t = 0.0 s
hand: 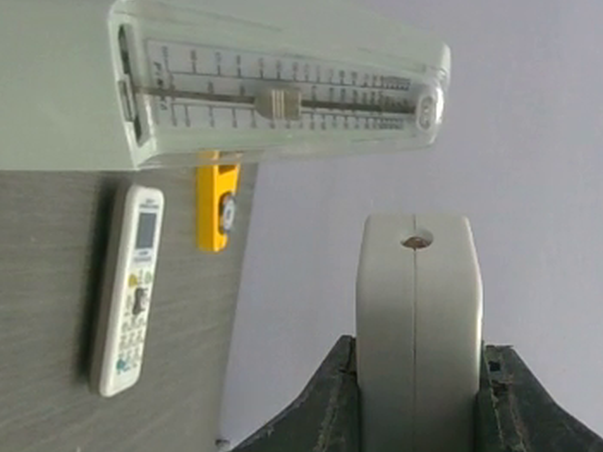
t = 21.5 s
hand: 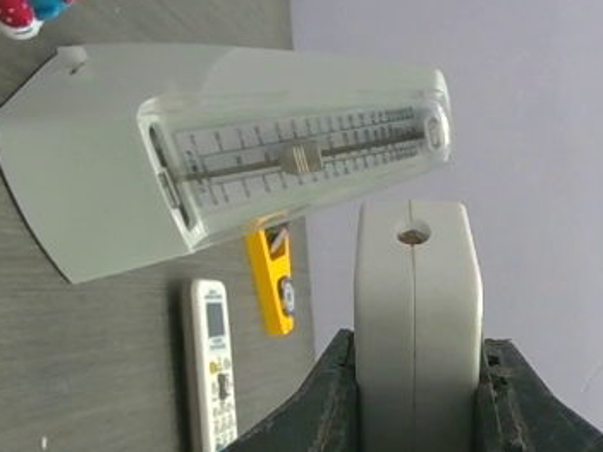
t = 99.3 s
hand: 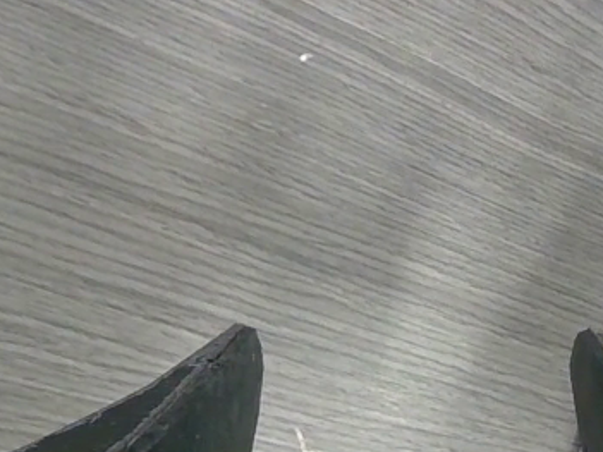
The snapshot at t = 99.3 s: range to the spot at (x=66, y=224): 216 mm
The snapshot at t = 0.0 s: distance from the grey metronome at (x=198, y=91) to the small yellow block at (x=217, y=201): 326 mm
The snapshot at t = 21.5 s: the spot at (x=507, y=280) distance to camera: 852 mm
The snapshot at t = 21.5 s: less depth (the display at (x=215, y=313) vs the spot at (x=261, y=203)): the spot at (x=261, y=203)
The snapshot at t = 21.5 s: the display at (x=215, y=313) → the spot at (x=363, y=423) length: 412 mm
